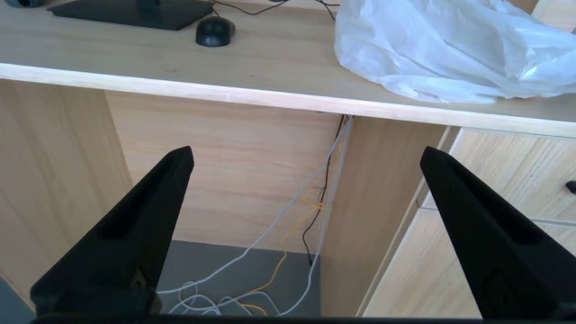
[request] What is the Euclidean distance between the point at (165, 84) and the point at (104, 259)?
1) 61.6 centimeters 2) 28.1 centimeters 3) 12.8 centimeters
[reply] 2
[request] Who is nearer to the camera, the point at (165, 84) or the point at (514, 288)?
1) the point at (514, 288) 2) the point at (165, 84)
[reply] 1
[request] Estimate the distance from the camera to the point at (496, 297).
1) 4.3 centimeters 2) 8.0 centimeters
[reply] 2
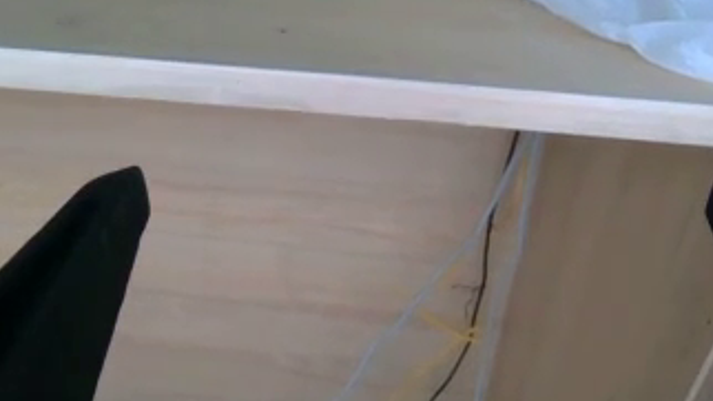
[request] What is the Euclidean distance between the point at (156, 346) and the point at (643, 151)?
1) 80.7 centimeters 2) 143.6 centimeters
[reply] 1
[request] Who is nearer to the camera, the point at (156, 346) or the point at (65, 12)?
1) the point at (65, 12) 2) the point at (156, 346)
[reply] 1
[request] Estimate the distance from the camera to the point at (302, 351).
1) 181.9 centimeters 2) 105.0 centimeters 3) 60.7 centimeters 4) 35.0 centimeters
[reply] 2
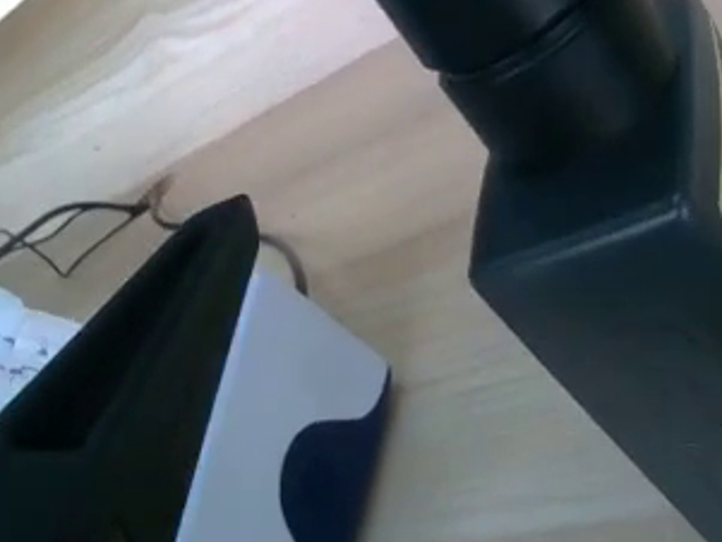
[request] What is the Euclidean distance between the point at (75, 363) and the point at (262, 524)?
1) 5.9 centimeters 2) 8.8 centimeters 3) 13.1 centimeters 4) 19.4 centimeters
[reply] 3
[request] Who is nearer to the camera, the point at (262, 524) or the point at (305, 305)?
1) the point at (305, 305) 2) the point at (262, 524)
[reply] 2
[request] Estimate the distance from the camera to the point at (504, 87).
1) 9.3 centimeters 2) 4.7 centimeters 3) 18.5 centimeters
[reply] 1
